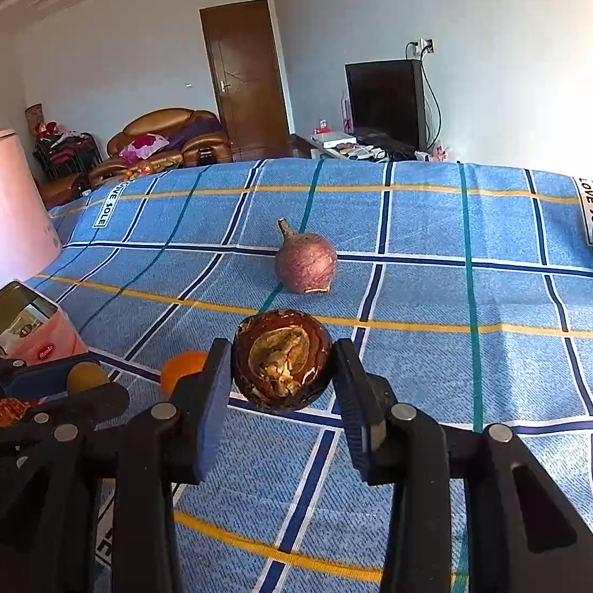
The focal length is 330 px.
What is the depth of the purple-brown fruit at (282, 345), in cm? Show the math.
Actual span ≈ 3.5 cm
Opposite edges: (282, 309), (282, 411)
Span in pixels = 411 − 309 = 102 px
Distance from the camera = focal length × actual span ÷ span in pixels = 330 × 3.5 ÷ 102 = 11.3 cm
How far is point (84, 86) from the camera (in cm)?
330.2
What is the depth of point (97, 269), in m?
0.36
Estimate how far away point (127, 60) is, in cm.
331.9
